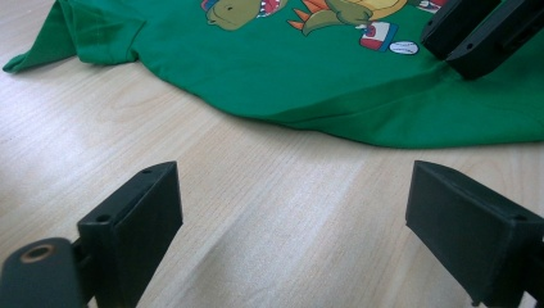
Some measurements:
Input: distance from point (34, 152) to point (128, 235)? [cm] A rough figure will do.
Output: 15
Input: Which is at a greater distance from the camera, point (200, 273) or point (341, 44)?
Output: point (341, 44)
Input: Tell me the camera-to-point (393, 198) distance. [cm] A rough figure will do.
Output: 12
